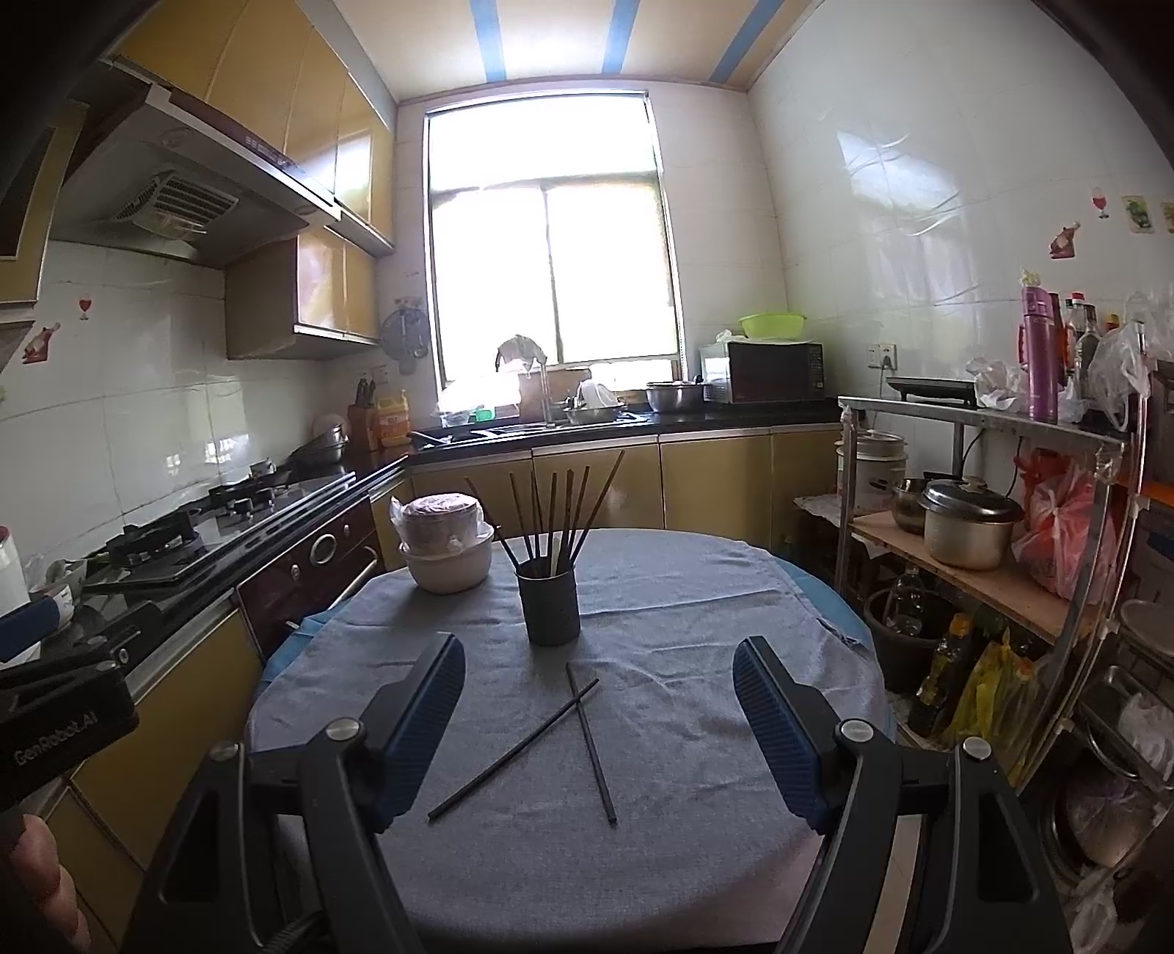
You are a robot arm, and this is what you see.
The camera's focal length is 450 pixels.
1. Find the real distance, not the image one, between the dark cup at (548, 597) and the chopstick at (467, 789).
272 millimetres
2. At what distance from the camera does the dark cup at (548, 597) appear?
571 millimetres
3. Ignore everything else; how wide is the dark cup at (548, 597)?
73 millimetres
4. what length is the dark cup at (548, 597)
123 millimetres
